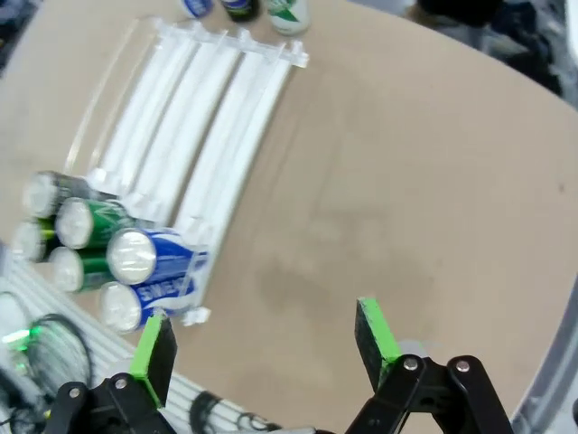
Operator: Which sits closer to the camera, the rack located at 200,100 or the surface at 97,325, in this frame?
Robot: the rack located at 200,100
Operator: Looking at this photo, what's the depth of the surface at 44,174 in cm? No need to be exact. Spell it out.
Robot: twenty-nine centimetres
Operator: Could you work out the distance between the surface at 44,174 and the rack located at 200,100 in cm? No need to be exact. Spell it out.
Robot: twenty-three centimetres
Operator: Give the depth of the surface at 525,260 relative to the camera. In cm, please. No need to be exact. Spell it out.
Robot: thirty-five centimetres
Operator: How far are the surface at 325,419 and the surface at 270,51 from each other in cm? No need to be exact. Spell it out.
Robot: fifty centimetres
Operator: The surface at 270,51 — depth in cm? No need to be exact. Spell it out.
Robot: forty centimetres
